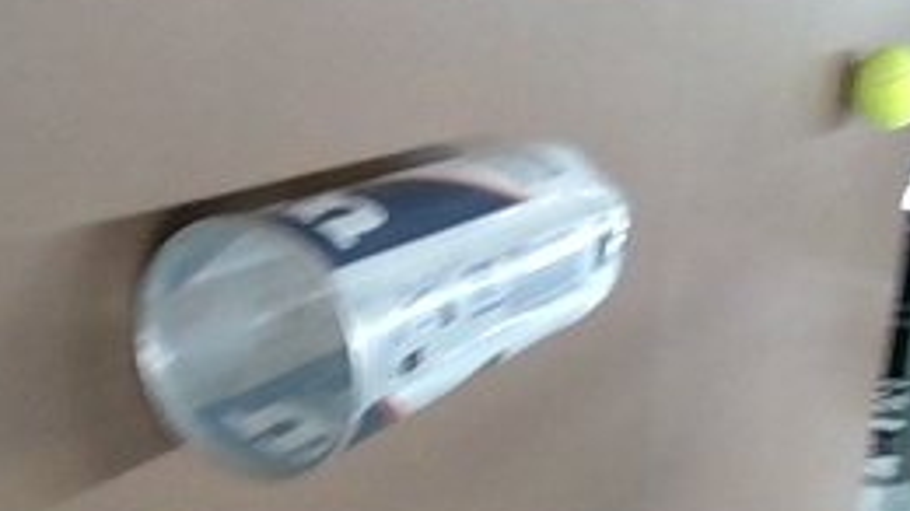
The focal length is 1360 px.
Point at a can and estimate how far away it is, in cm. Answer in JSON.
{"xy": [383, 299], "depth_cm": 38.1}
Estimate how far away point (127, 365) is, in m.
0.394
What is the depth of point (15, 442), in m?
0.358
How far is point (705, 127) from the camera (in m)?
0.816
